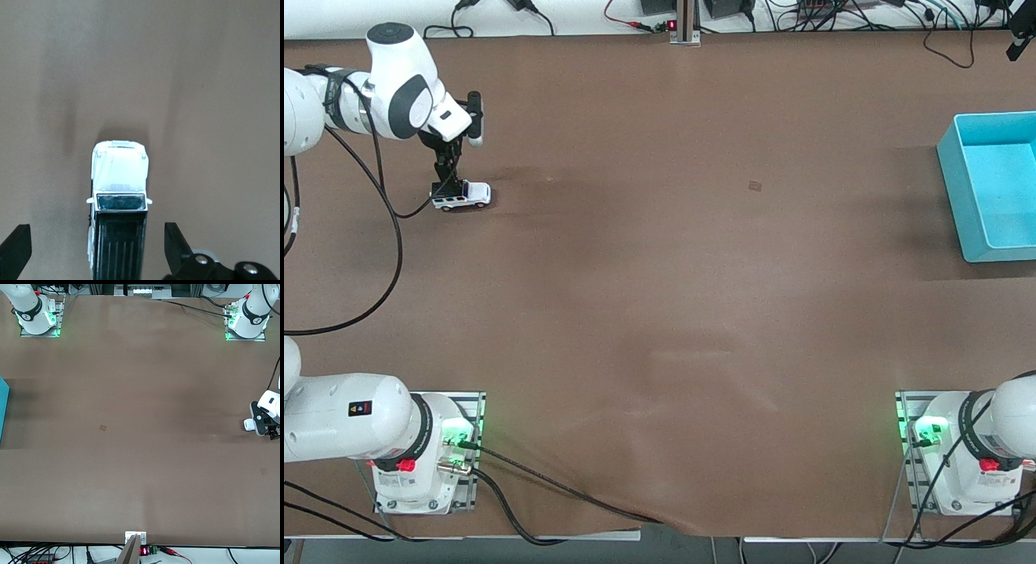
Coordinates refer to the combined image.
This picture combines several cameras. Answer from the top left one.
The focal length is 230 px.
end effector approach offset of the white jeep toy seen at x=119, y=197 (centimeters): 3.0
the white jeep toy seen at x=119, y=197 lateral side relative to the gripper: right
